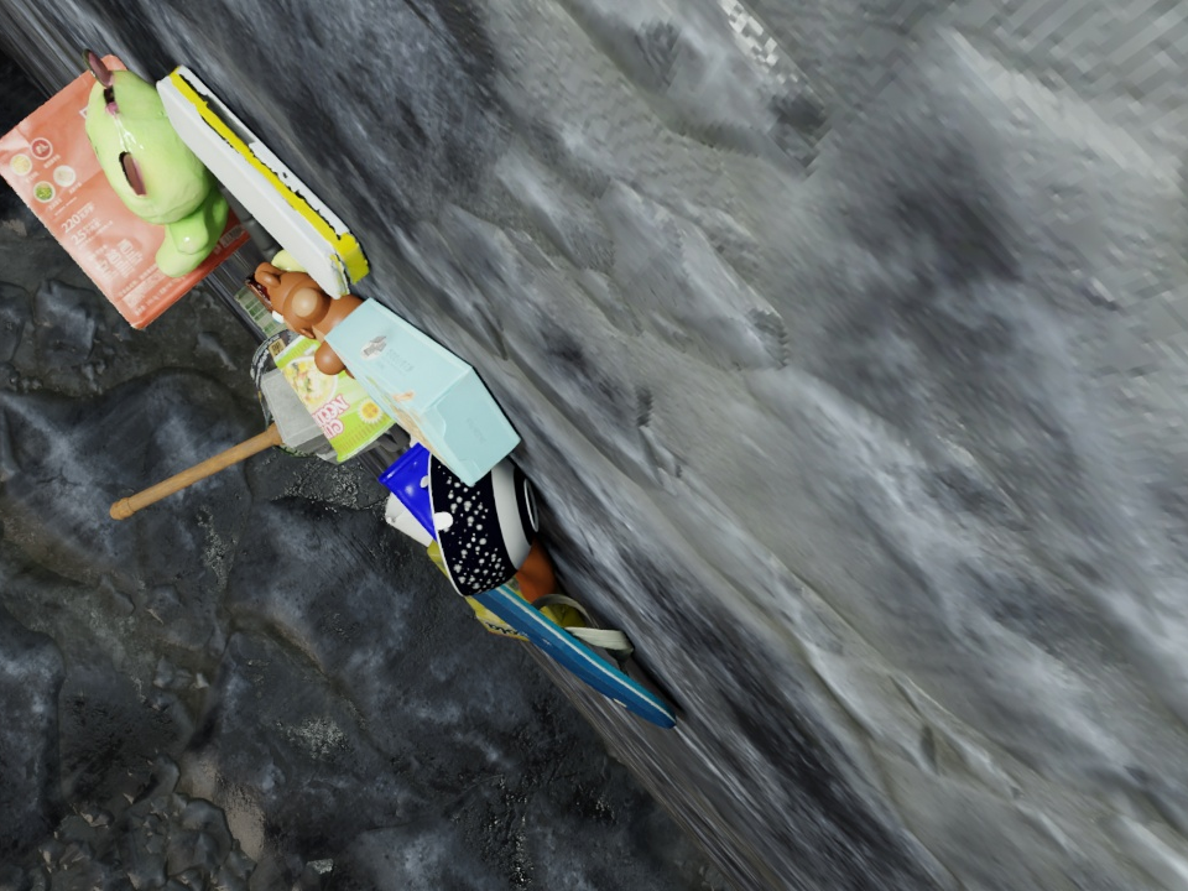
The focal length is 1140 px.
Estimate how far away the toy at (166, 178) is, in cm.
101.9
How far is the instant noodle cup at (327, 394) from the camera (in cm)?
100.5
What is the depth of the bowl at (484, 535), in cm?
88.3
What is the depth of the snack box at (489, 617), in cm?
125.2
